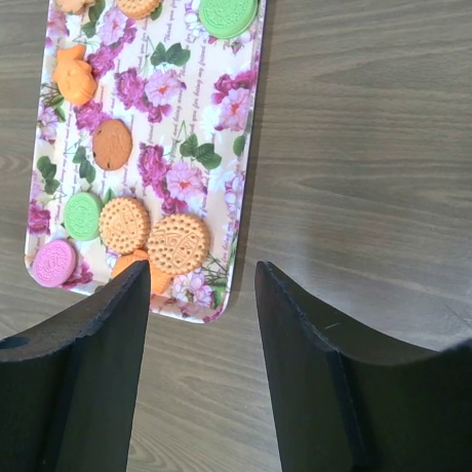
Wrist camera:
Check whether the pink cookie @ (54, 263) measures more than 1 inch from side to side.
yes

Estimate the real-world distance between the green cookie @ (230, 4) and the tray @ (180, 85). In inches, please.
2.7 inches

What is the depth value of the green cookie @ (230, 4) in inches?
11.5 inches

